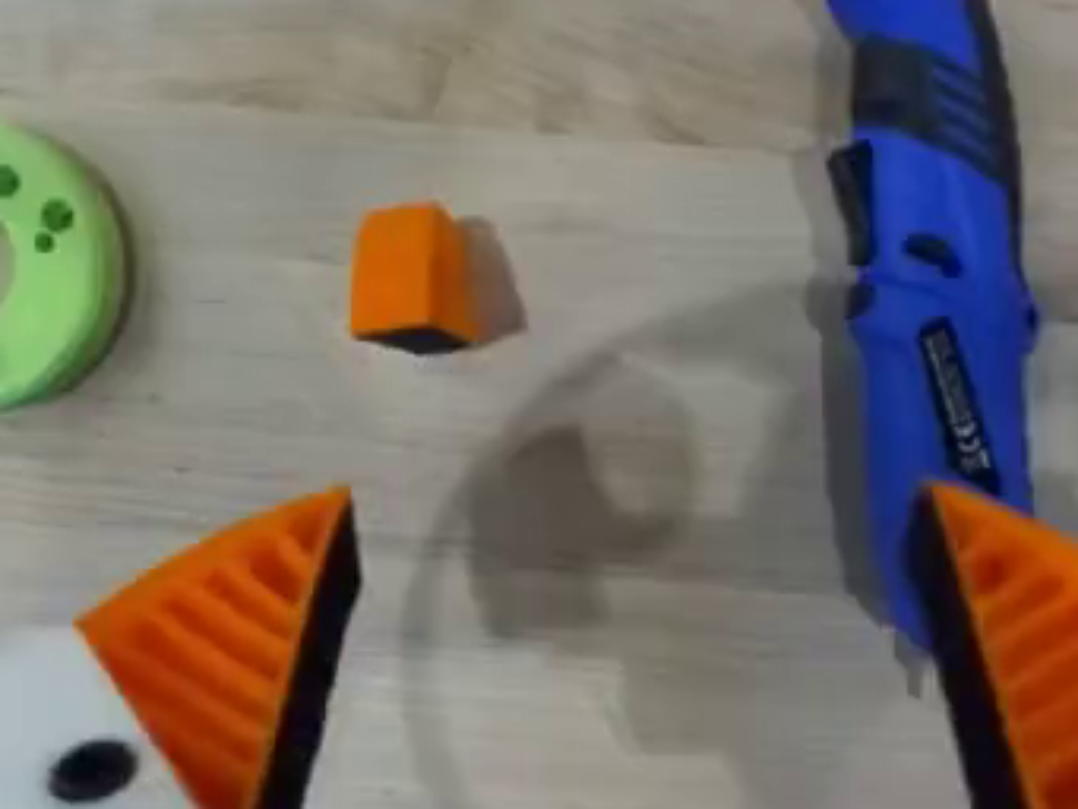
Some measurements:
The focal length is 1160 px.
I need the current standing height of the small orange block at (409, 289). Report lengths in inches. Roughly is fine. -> 3 in.
